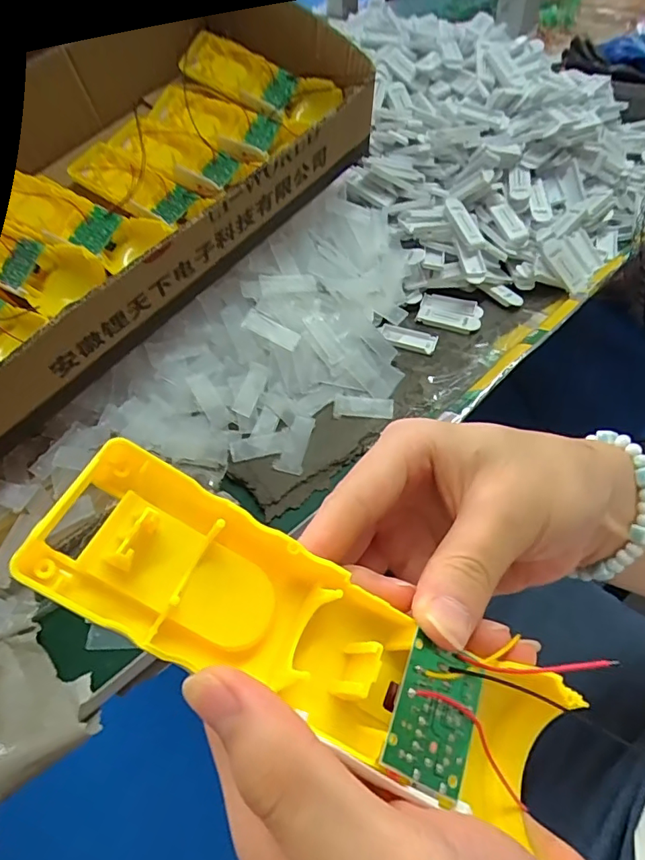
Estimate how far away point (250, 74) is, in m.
0.425
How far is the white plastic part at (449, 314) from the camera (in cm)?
46.9
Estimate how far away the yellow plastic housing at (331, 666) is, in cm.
14.0
